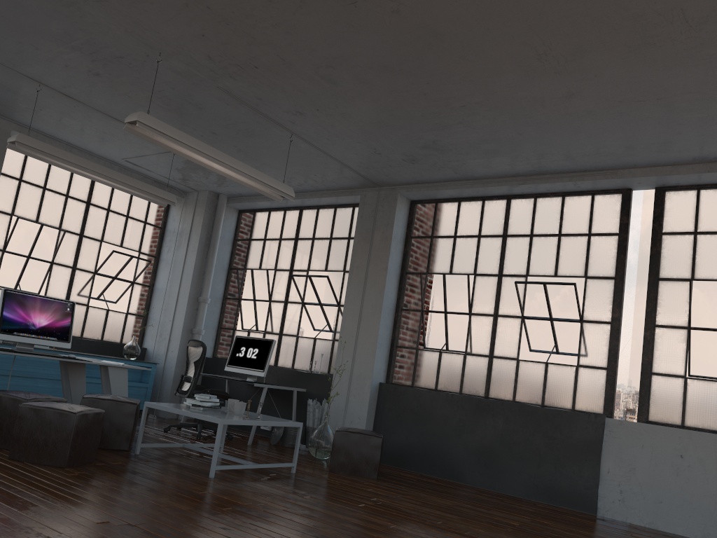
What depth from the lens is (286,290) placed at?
28.3 ft

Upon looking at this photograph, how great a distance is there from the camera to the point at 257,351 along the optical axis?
306 inches

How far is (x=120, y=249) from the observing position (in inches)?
1470

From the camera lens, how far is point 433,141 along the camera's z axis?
6023 mm

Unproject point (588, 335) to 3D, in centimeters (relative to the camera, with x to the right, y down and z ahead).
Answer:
(229, 49, 619)

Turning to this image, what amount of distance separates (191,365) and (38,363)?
176cm

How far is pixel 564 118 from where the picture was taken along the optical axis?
16.9ft

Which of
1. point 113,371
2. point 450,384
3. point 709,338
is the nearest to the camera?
point 709,338

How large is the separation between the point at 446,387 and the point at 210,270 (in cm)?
391

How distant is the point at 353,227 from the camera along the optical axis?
8.17m

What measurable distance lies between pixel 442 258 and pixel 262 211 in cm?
317

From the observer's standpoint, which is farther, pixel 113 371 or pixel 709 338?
pixel 113 371

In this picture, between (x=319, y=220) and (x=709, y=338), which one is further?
(x=319, y=220)

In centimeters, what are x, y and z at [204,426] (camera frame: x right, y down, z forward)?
(-179, 163, 721)

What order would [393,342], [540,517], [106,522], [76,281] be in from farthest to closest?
[76,281]
[393,342]
[540,517]
[106,522]

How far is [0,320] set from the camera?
567 centimetres

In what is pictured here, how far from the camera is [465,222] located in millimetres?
7242

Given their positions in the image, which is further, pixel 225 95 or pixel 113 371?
pixel 113 371

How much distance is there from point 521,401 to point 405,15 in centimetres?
405

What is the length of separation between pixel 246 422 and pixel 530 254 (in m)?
3.55

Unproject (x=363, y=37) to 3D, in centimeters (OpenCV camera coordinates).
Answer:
(3, -175, 437)

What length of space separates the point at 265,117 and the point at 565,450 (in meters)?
4.31

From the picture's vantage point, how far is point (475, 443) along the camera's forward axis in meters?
6.46
